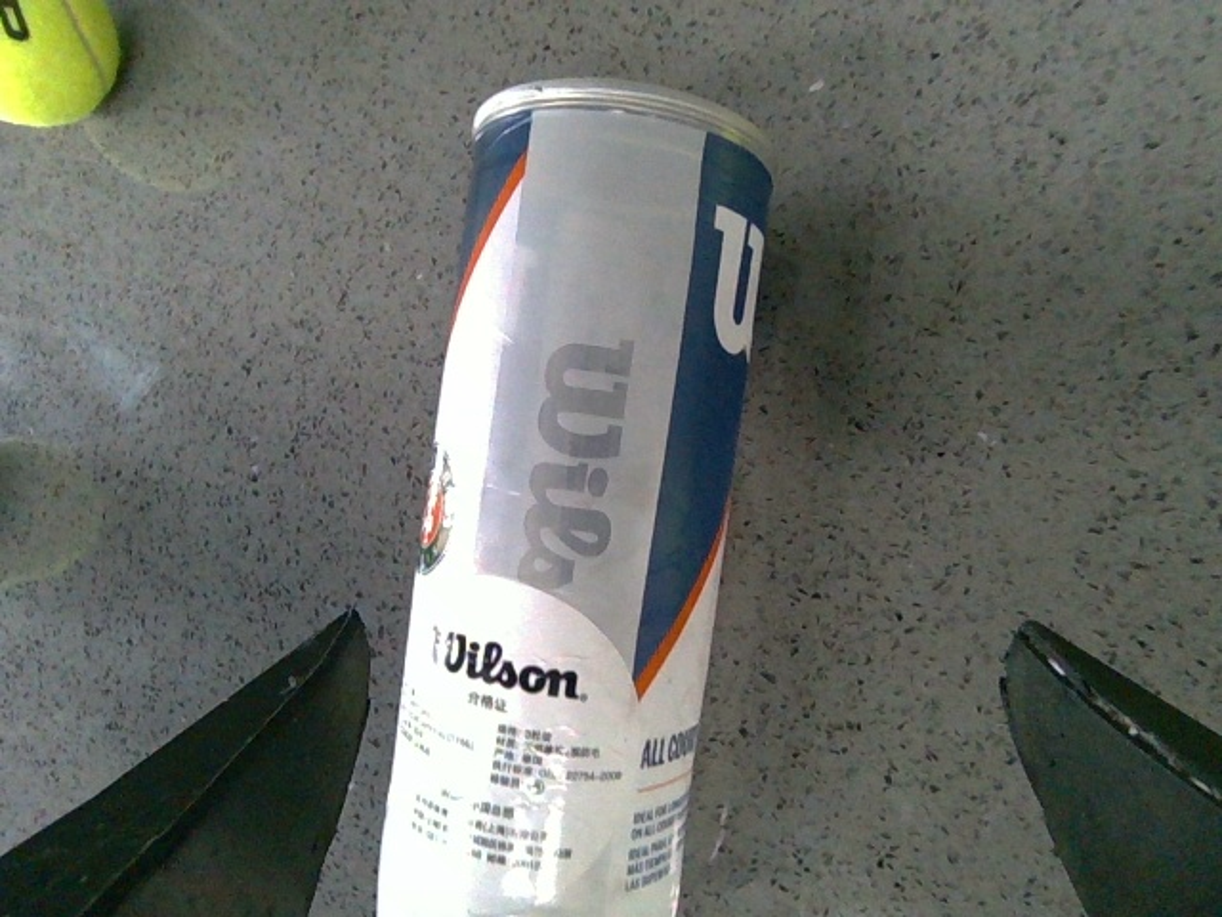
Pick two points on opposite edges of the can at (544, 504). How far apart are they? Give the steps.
Physical size ≈ 6.6 cm
Endpoints: (430, 490), (724, 528)
Size in the image = √((724 − 430)² + (528 − 490)²) = 296 px
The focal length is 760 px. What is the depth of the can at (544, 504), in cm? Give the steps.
Depth = focal length × physical size / size in the image = 760 × 6.6 / 296 = 16.9 cm
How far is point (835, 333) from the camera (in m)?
0.21
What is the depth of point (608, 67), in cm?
23.8
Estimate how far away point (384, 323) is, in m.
0.26
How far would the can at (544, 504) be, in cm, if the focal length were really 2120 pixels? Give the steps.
Depth = focal length × physical size / size in the image = 2120 × 6.6 / 296 = 47.3 cm
